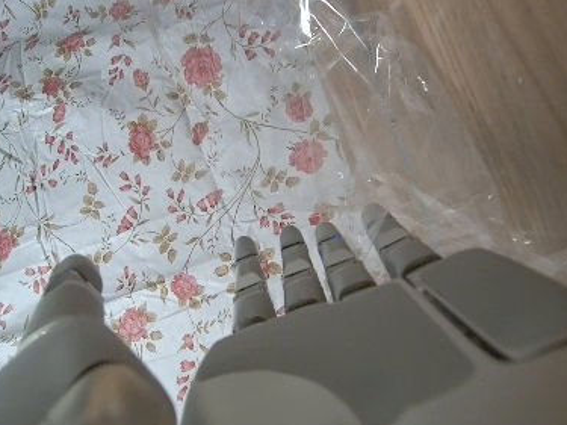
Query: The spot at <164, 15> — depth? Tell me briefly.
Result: Roughly 69.1 cm.
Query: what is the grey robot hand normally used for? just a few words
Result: gripping and handling things
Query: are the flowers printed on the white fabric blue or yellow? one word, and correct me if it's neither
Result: pink
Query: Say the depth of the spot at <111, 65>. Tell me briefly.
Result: Around 68.6 cm.
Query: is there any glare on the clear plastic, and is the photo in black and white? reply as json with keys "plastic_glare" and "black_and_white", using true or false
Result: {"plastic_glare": true, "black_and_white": false}
